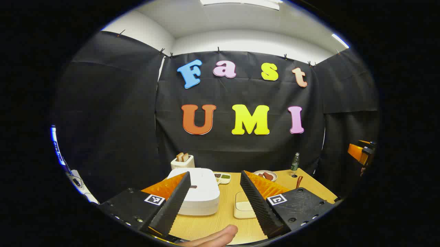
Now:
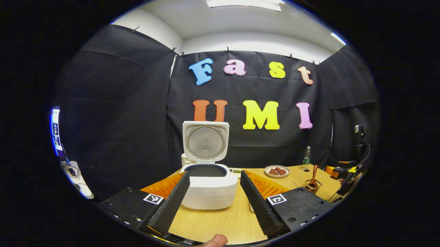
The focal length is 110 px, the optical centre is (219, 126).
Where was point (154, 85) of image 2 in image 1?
[142, 91]
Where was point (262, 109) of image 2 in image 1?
[251, 114]
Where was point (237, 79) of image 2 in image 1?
[227, 82]
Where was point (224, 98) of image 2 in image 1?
[213, 103]
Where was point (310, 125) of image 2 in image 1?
[301, 130]
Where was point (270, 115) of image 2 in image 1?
[260, 119]
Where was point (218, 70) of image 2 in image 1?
[207, 73]
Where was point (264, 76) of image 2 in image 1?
[255, 78]
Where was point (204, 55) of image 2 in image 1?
[193, 56]
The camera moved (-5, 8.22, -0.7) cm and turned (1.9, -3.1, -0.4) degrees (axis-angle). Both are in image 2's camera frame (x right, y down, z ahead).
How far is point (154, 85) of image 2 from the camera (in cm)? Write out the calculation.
Same point in image 1: (142, 91)
Lens distortion: too large to triangulate
Depth ≈ 79.4 cm
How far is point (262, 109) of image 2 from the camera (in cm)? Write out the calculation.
Same point in image 1: (251, 114)
Lens distortion: small
Without the rotation = (251, 114) rotated by (-1.9, 3.1, 0.4) degrees = (258, 118)
Disparity in y = 118 - 109 = 9 px, too small to triangulate
Depth ≈ 92.4 cm
